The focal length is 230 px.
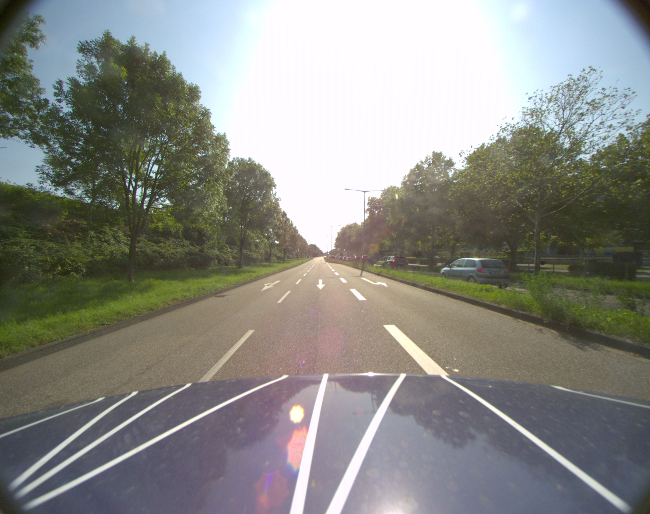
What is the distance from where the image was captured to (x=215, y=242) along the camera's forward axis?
27518mm

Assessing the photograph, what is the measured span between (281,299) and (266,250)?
43386mm

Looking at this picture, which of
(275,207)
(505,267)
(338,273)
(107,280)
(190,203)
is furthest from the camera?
(275,207)

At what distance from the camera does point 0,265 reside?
7962mm

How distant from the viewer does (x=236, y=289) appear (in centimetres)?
1231

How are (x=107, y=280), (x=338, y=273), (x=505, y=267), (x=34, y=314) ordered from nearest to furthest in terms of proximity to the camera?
1. (x=34, y=314)
2. (x=505, y=267)
3. (x=107, y=280)
4. (x=338, y=273)

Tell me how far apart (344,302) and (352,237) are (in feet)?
212

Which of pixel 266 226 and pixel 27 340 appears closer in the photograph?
pixel 27 340

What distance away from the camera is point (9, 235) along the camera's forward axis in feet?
35.2

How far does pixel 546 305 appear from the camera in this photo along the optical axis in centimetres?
444

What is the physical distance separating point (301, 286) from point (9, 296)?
34.1 feet

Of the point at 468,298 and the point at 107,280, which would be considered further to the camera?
the point at 107,280

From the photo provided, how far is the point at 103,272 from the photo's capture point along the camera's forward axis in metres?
12.3

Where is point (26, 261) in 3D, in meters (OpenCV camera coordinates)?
(-11.51, 0.06, 8.76)

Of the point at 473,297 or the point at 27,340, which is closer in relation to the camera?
the point at 27,340

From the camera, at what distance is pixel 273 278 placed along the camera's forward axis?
1868 cm

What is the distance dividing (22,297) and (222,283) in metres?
6.46

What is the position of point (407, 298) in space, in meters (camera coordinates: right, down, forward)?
(3.13, 1.50, 8.82)

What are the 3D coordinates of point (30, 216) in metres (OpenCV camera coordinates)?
(-18.10, -2.64, 13.96)

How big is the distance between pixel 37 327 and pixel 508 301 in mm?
10595

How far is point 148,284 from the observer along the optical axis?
38.2 feet

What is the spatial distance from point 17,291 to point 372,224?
40.1m

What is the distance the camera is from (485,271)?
1009 centimetres
